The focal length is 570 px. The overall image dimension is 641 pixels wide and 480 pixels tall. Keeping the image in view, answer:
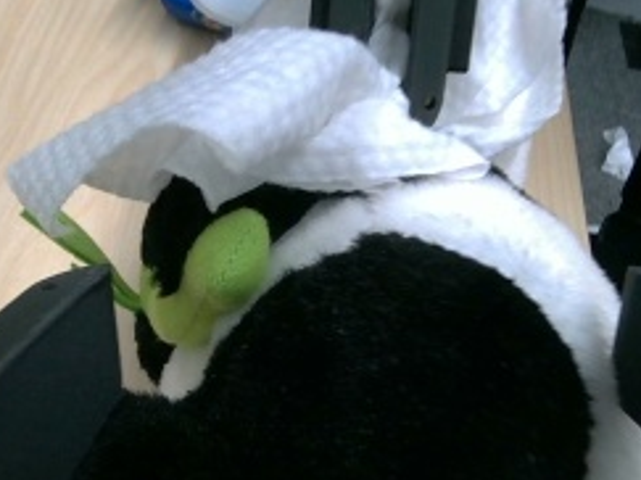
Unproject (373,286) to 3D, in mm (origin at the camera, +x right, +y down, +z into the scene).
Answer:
(10, 9, 109)

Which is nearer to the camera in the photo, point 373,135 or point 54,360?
point 54,360

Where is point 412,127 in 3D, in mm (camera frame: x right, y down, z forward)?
(18, -22, 113)

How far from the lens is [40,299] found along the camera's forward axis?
0.258 ft

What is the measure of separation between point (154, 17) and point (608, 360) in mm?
321

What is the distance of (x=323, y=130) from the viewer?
4.16 inches

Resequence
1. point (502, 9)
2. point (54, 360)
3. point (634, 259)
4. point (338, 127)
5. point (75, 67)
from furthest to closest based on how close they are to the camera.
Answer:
point (634, 259) > point (75, 67) > point (502, 9) > point (338, 127) > point (54, 360)

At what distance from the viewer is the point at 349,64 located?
10.2cm

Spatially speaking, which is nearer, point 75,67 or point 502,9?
point 502,9

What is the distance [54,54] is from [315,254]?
27.4cm

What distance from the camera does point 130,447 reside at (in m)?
0.085

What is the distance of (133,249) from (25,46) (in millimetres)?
156

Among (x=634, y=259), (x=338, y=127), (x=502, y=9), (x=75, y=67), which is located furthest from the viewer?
(x=634, y=259)

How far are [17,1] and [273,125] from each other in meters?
0.330

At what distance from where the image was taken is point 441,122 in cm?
13.7

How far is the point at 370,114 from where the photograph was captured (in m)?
0.110

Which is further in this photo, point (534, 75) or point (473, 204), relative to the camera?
point (534, 75)

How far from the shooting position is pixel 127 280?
0.248m

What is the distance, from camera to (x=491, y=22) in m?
0.133

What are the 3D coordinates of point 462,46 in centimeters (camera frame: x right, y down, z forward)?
(3.1, -4.2, 12.4)

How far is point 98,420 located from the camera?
85 millimetres

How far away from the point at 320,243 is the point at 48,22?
0.298 meters

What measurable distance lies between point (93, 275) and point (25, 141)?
23.7 cm
